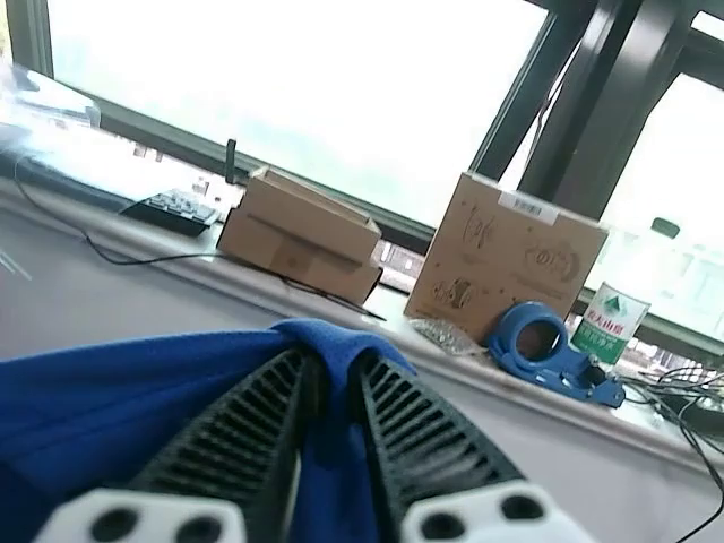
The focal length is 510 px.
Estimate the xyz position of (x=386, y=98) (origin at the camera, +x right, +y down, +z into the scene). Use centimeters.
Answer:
(2.1, -30.8, 90.9)

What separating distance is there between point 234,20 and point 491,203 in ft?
1.881

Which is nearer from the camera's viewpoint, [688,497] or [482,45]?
[688,497]

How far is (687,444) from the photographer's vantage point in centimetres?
60.9

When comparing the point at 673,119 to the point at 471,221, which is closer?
the point at 471,221

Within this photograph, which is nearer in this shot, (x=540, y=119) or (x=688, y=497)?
(x=688, y=497)

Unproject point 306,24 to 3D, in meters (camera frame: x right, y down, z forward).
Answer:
(-0.117, -0.420, 0.869)

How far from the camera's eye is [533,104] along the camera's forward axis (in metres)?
0.869

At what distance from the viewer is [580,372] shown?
612mm

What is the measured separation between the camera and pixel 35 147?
22.51 inches

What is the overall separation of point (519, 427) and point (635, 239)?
0.283 meters

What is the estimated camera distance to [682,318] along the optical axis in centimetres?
96.0

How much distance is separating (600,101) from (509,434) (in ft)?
1.493

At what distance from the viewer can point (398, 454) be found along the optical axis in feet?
0.298

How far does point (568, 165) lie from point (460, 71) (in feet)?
0.975

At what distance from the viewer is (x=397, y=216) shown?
95.3cm

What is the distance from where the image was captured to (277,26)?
0.870 m

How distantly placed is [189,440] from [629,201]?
936 millimetres

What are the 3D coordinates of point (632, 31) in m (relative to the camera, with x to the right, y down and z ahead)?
(0.340, -0.317, 0.673)

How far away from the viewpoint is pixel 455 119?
0.919m

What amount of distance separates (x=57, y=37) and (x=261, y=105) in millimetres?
362
